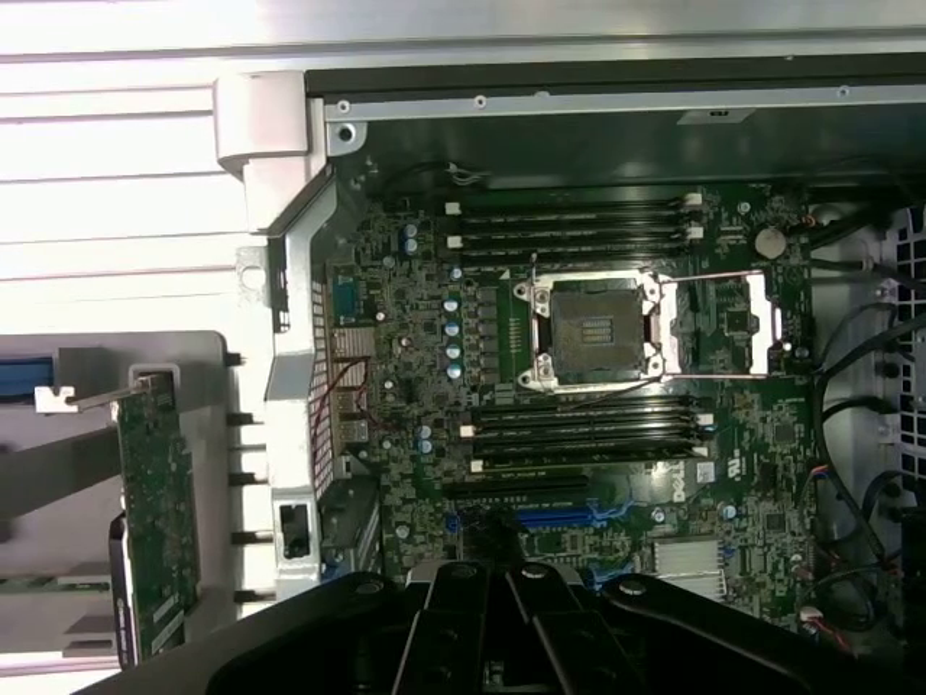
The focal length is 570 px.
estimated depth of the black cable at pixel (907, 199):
0.360 metres
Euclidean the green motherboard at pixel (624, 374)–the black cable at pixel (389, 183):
0.184 metres
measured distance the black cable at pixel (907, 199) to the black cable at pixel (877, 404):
0.135 metres
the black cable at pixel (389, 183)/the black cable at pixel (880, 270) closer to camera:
The black cable at pixel (389, 183)
